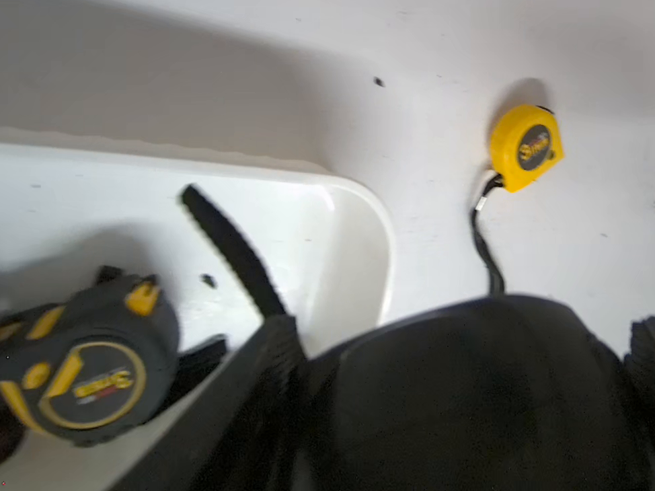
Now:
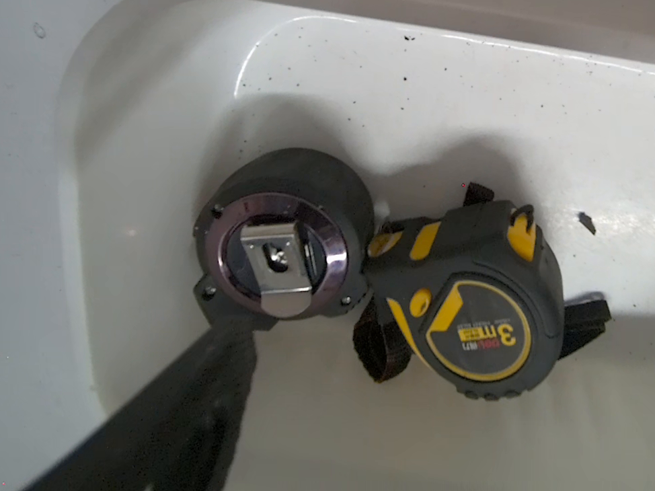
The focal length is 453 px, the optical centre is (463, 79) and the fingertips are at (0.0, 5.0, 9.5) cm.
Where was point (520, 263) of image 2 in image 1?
[136, 319]
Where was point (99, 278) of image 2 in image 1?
out of view
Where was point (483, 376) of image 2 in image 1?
[100, 422]
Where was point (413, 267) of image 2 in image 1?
[30, 346]
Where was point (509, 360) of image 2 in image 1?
[124, 399]
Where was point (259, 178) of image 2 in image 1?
out of view
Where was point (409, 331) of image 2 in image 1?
[23, 405]
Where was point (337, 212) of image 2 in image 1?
out of view
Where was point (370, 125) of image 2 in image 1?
out of view
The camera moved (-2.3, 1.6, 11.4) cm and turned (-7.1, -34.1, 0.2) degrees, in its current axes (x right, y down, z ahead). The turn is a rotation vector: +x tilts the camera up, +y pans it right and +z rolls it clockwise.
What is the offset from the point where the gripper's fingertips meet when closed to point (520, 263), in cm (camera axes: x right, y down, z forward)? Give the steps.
Match in image 1: (136, 319)
Lens distortion: small
With the camera's turn undone = (136, 319) rotated by (7.1, 34.1, -0.2) degrees = (457, 215)
Disparity in x = 457 − 520 = -63 px
Pixels from centre = 457 − 463 = -6 px
Depth = (focal length × move right − pixels from centre × move ahead) ÷ disparity = (453 × (-2.3) − (-6) × 11.4) ÷ (-63) = (-1041.9 − (-68.4)) ÷ (-63) = -973.5 ÷ (-63) = 15.5 cm
Right of the camera ≈ 2.0 cm
Down from the camera ≈ 5.9 cm
From the fingertips = (right, down, depth) − fingertips = (2.0, 5.9, 15.5) − (0.0, 5.0, 9.5) = (2.0, 0.9, 6.0) cm
If I closed now, would that point be between the fingertips? no
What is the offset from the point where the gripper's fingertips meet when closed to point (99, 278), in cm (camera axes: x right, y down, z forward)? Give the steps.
Match in image 1: out of view, so can't triangulate
Estimated depth ≈ 13.7 cm
Right of the camera ≈ -11.0 cm
Down from the camera ≈ 5.7 cm
From the fingertips = (right, down, depth) − fingertips = (-11.0, 5.7, 13.7) − (0.0, 5.0, 9.5) = (-11.0, 0.7, 4.2) cm
If I closed now, would that point be between the fingertips? no
